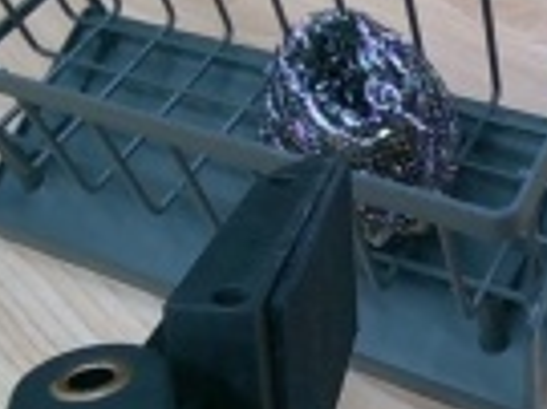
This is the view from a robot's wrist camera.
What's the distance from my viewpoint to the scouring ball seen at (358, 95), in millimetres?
228

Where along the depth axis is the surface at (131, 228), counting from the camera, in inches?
13

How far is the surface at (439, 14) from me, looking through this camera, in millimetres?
387

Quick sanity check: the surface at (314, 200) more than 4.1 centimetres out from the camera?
Yes.

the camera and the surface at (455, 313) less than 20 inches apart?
Yes.

